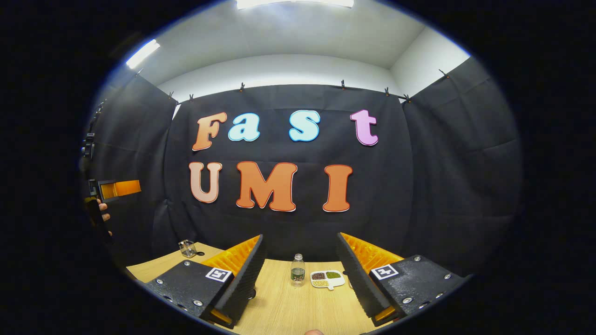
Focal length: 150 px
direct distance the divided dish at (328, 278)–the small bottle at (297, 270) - 0.182 m.
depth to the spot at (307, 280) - 0.482 m.
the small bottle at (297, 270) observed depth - 0.430 m.
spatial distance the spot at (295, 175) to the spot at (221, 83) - 1.316 m.
